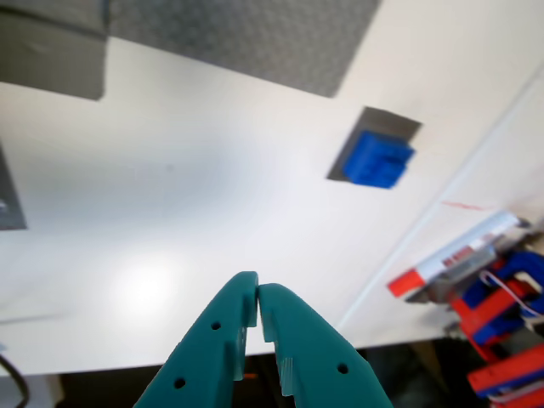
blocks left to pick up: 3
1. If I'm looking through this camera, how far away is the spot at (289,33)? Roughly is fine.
13 cm
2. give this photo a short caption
gripper over a white work surface
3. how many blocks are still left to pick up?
there are 3 blocks left to pick up.
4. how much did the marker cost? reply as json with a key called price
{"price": "can't tell from the photo"}
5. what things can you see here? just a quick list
teal gripper, blue block, grey patches, marker, white surface
